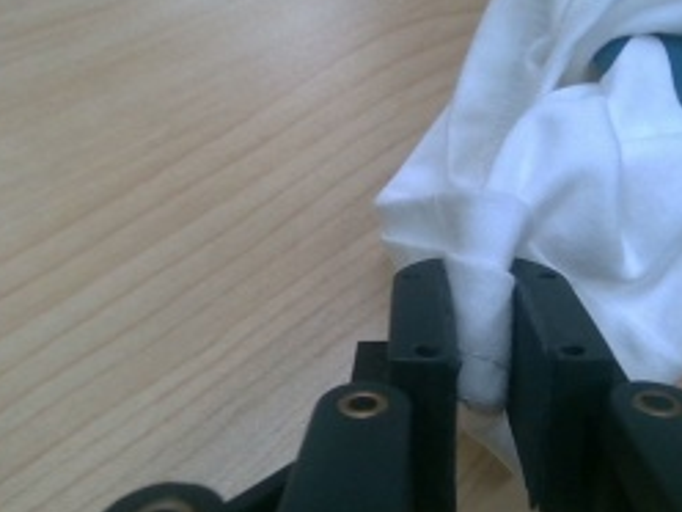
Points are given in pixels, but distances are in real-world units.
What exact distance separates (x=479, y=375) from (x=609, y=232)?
0.101ft

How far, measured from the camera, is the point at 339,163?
173mm

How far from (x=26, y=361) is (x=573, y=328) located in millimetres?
128

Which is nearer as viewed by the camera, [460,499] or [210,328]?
[460,499]

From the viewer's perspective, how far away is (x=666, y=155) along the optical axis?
0.312ft

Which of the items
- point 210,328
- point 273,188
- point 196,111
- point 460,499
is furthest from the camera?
point 196,111

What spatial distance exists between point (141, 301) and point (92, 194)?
41 mm

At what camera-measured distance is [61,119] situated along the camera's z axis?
194 mm

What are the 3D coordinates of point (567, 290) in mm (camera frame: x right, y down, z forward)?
(33, 5, 84)

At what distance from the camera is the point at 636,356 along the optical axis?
3.74 inches

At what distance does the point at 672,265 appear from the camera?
9.4 cm

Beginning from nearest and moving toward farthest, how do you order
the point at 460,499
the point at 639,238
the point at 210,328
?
1. the point at 639,238
2. the point at 460,499
3. the point at 210,328

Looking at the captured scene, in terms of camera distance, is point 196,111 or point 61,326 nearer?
point 61,326

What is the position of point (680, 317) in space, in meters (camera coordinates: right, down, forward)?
(0.058, 0.011, 0.095)

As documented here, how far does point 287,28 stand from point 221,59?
2.5 centimetres

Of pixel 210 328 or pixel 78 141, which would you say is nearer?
pixel 210 328

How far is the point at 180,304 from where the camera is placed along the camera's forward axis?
153mm

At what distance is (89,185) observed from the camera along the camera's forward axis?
17.8 cm

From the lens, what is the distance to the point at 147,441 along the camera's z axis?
135 mm

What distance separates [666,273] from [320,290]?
0.082 metres

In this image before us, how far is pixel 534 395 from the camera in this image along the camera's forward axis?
2.99 inches

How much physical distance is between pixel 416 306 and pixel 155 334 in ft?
0.279

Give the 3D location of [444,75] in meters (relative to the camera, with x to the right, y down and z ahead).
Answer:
(0.033, -0.057, 0.189)
